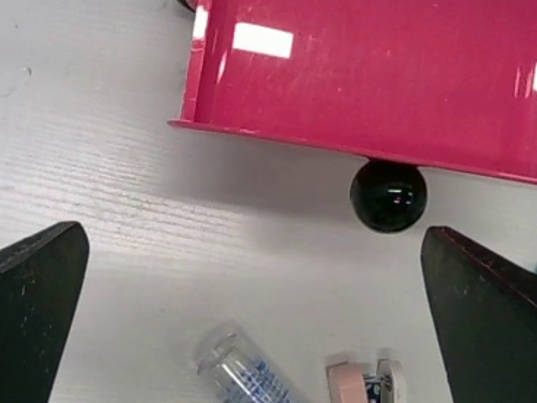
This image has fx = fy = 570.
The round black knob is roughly 1 in across.
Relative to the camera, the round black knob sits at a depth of 9 in.
